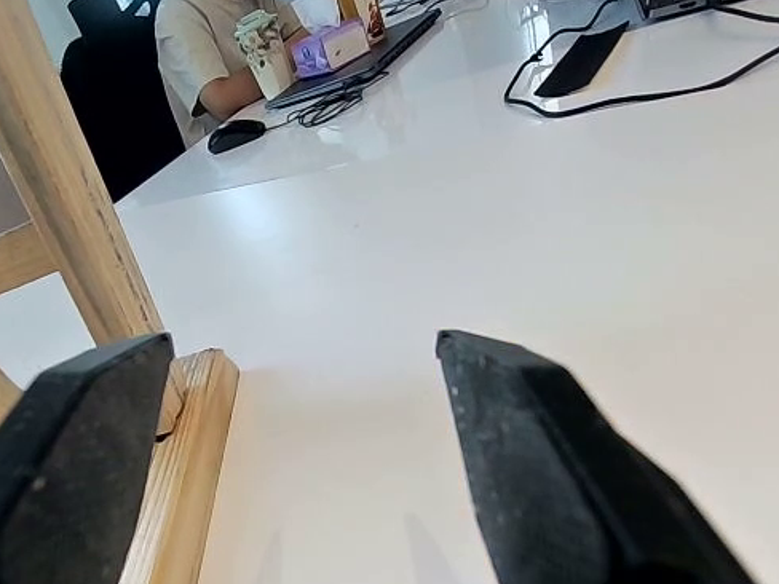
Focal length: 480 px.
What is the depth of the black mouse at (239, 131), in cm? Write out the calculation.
Physical size ~ 9.7 cm
Opposite edges: (208, 144), (262, 123)
Size in the image = sqrt((262 - 208)**2 + (144 - 123)**2) = 58 px
Distance = focal length * physical size / size in the image = 480 * 9.7 / 58 = 80.3 cm
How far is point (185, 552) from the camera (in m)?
0.200
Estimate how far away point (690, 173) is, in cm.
27.4
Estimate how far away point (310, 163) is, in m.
0.574
